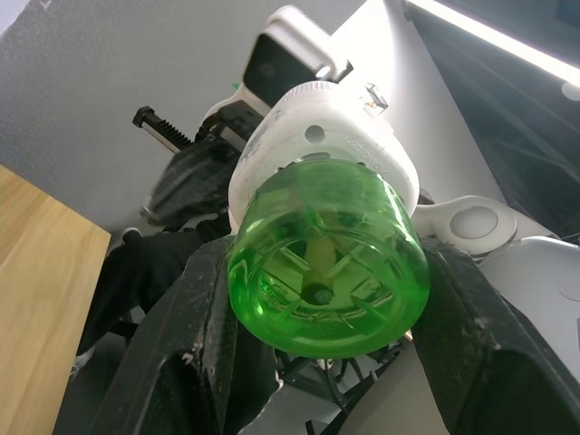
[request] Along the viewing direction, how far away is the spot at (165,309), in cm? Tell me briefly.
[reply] The spot at (165,309) sits 6.6 cm from the camera.
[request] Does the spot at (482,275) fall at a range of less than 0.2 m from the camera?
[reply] Yes.
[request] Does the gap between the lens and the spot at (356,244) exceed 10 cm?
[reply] No.
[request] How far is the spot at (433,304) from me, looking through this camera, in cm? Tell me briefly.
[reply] The spot at (433,304) sits 7.5 cm from the camera.
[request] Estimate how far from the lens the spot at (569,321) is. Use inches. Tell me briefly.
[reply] The spot at (569,321) appears at a camera distance of 8.4 in.
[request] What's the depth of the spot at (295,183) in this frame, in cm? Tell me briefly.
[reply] Relative to the camera, the spot at (295,183) sits at a depth of 8.2 cm.
